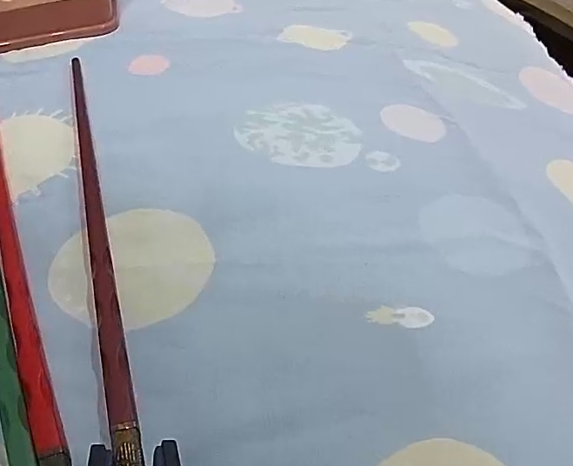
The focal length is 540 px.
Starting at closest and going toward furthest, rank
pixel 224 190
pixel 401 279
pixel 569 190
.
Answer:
pixel 401 279 < pixel 224 190 < pixel 569 190

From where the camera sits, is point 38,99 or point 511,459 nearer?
point 511,459

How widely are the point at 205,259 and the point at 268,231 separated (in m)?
0.024

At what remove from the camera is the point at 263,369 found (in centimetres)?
13.9

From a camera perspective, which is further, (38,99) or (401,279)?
(38,99)

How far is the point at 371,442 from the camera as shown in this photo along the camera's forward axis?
12.7 centimetres

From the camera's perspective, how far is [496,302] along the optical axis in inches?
6.55

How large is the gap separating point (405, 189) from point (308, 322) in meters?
0.076

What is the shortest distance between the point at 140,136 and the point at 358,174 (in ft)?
0.285

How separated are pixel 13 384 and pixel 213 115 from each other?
14.2cm

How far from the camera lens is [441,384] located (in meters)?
0.142

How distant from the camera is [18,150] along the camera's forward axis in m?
0.198

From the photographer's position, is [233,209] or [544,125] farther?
[544,125]

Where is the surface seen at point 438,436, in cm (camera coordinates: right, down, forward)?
(4.2, 5.0, 13.0)

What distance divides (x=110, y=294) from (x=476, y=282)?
116 mm

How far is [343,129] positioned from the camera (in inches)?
8.98

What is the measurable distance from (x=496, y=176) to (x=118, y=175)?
155 mm

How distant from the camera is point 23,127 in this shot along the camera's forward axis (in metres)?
0.210

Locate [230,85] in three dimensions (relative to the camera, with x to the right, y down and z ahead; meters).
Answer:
(-0.023, -0.069, 0.246)

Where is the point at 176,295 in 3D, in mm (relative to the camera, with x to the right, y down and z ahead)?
(-32, 18, 154)

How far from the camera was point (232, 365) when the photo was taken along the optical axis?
139mm

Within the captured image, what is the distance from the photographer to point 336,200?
0.193 metres

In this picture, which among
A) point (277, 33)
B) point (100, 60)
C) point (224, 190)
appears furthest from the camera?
point (277, 33)
